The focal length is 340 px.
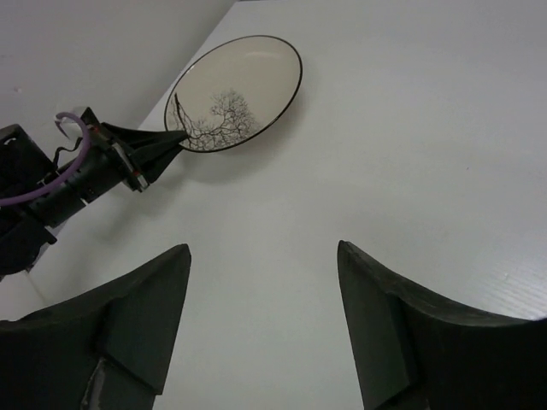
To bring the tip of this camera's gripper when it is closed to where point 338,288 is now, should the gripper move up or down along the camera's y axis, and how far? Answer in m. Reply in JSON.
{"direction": "down", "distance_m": 0.062}

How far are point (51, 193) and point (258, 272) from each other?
0.26m

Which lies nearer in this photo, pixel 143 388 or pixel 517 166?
pixel 143 388

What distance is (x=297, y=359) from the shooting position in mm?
327

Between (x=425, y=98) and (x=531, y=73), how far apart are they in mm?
104

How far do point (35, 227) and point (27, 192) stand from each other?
0.131 feet

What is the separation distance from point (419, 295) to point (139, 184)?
0.42 metres

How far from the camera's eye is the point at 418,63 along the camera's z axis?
0.43m

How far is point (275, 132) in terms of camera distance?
48.5 centimetres

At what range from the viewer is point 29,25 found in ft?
1.74

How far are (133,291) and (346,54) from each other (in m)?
0.49

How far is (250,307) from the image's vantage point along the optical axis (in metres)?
0.38

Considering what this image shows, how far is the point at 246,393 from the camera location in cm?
33.5

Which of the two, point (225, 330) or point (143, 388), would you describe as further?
point (225, 330)

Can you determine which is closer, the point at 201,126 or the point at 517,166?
the point at 517,166

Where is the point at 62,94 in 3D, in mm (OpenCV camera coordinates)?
(-377, -201, 593)

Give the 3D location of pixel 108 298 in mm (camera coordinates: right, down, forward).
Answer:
(-43, 23, 86)

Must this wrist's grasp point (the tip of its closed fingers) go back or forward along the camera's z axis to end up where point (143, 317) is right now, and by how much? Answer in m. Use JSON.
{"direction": "back", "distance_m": 0.054}

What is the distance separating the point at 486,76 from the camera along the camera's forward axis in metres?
0.37

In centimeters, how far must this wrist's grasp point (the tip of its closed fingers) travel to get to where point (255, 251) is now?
26.1

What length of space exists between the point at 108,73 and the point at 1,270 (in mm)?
425

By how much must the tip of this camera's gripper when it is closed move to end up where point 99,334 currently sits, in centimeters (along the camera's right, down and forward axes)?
(-3.3, 0.8, -7.7)

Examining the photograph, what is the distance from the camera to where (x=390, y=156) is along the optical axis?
383 mm

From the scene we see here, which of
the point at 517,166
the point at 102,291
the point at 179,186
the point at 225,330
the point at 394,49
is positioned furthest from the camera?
the point at 179,186

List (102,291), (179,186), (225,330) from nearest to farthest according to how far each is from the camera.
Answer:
1. (102,291)
2. (225,330)
3. (179,186)

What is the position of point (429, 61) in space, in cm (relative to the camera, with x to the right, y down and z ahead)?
(19.4, -18.3, 42.0)

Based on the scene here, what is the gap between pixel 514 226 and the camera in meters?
0.29
